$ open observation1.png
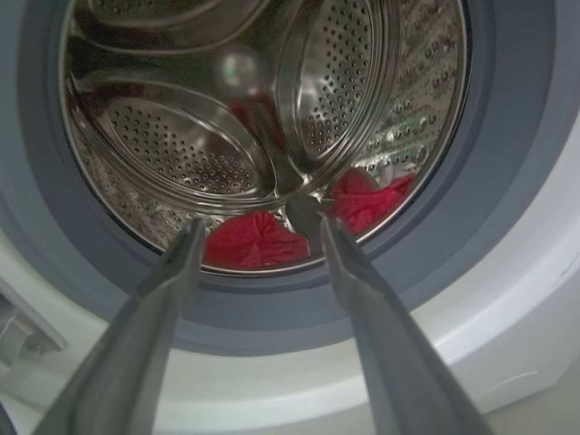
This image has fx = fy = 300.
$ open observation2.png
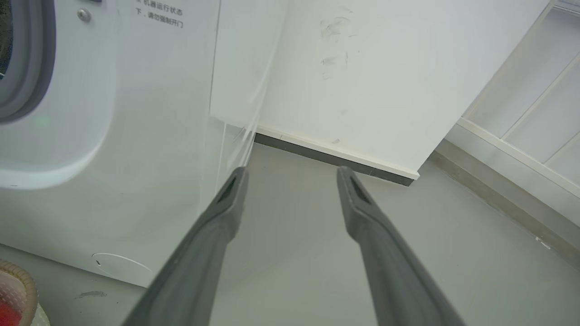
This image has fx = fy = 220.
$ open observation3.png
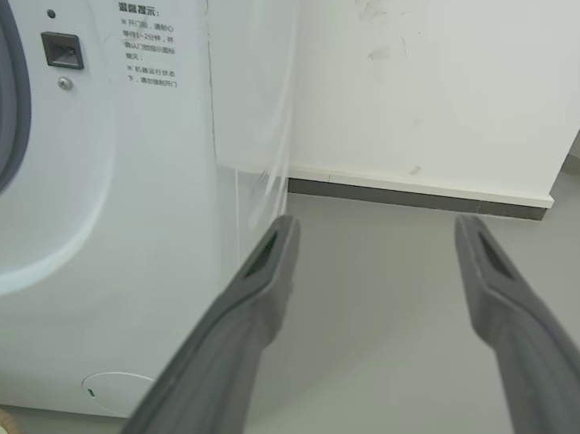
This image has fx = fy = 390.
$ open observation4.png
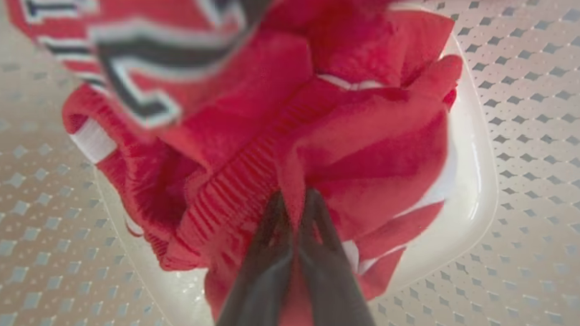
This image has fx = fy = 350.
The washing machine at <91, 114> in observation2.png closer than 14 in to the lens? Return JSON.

{"value": true}

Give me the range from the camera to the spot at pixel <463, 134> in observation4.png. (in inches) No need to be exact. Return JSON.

{"value_in": 10}

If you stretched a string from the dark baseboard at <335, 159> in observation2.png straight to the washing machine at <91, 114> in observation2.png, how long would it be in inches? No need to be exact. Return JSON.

{"value_in": 32}

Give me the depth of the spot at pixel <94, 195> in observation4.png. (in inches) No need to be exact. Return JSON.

{"value_in": 8}

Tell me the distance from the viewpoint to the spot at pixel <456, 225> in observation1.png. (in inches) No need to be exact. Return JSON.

{"value_in": 10}

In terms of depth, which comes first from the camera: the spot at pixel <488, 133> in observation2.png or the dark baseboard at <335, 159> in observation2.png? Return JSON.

{"value": "dark baseboard at <335, 159> in observation2.png"}

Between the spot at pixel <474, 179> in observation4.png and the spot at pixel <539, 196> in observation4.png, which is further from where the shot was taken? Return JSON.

{"value": "spot at pixel <474, 179> in observation4.png"}

